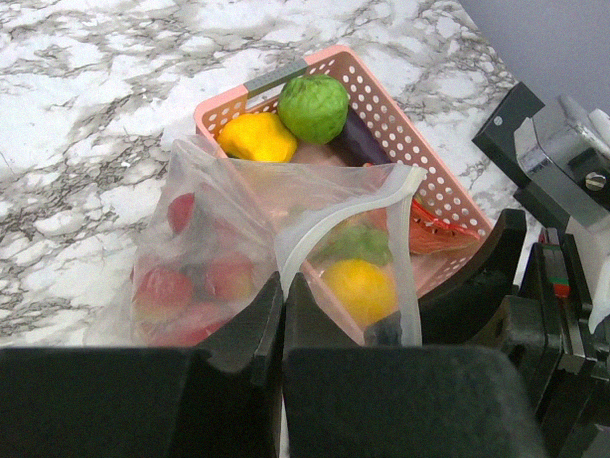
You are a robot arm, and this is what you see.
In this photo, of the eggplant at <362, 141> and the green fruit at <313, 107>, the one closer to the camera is the green fruit.
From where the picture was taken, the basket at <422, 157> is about forty-four centimetres away.
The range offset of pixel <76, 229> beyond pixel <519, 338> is twenty-three centimetres.
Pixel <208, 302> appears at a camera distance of twenty-eight centimetres.
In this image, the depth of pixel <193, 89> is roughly forty-five centimetres.
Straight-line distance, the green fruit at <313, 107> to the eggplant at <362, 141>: nine centimetres.
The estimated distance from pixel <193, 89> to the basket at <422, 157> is twenty-eight centimetres.
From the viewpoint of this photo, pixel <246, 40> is fifty-one centimetres away.
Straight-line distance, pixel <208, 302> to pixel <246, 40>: thirty-seven centimetres.
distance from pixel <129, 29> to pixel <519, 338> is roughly fifty centimetres
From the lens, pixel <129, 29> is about forty-five centimetres away.
